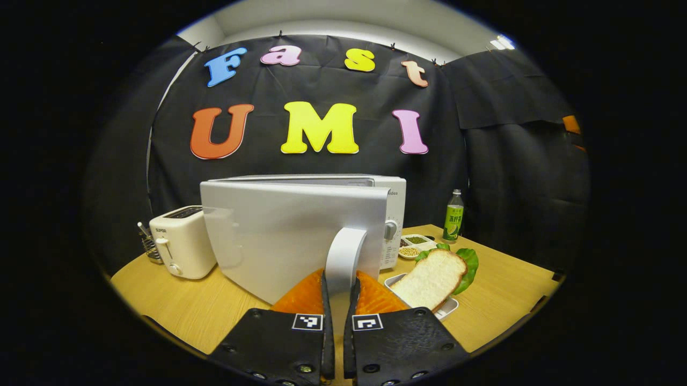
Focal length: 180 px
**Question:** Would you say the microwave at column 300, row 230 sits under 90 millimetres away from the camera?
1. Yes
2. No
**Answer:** 2

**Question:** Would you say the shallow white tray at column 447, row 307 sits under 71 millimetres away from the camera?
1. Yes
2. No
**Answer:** 2

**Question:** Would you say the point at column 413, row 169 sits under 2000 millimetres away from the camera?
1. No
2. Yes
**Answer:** 2

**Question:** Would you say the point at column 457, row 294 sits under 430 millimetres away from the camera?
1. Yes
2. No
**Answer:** 1

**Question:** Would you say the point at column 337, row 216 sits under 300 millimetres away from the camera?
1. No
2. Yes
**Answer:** 2

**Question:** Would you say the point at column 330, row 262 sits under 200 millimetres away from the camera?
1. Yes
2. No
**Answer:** 1

